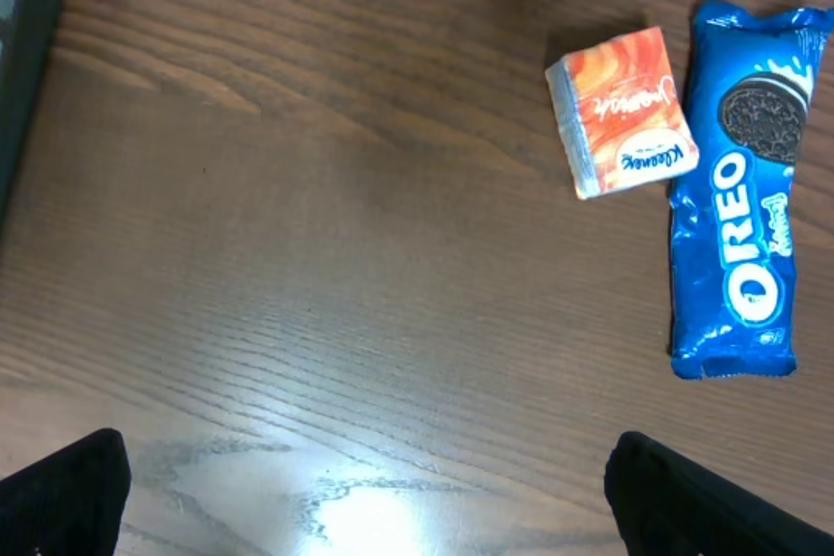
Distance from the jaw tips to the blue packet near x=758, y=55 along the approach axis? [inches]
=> 7.8
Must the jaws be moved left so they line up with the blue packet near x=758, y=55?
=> Nope
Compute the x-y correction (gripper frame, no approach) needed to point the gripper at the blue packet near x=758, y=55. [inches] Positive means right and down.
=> (7.6, -2.5)
